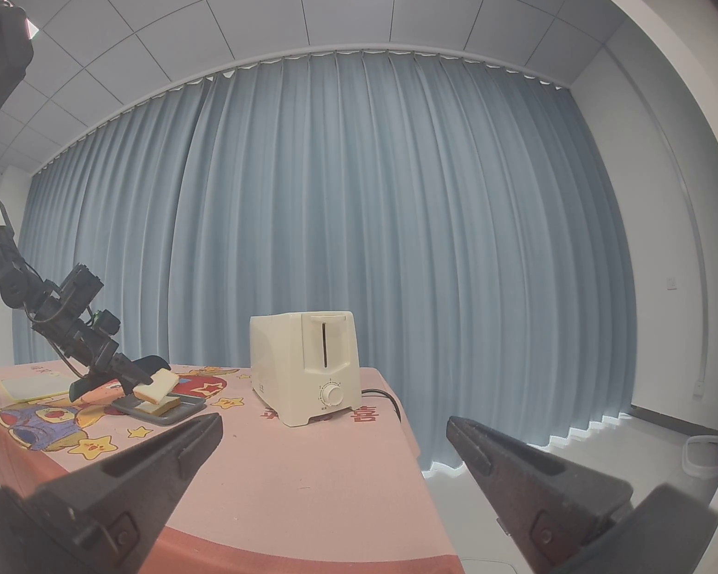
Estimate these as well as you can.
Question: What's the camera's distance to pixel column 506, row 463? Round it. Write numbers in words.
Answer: Six centimetres.

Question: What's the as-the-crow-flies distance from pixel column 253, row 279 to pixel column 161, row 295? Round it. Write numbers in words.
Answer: Sixty centimetres.

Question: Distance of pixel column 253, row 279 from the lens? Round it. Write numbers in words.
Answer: One hundred twenty centimetres.

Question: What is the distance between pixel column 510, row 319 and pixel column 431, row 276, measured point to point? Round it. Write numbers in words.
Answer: Forty-nine centimetres.

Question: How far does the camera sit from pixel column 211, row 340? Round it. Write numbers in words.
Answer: One hundred sixteen centimetres.

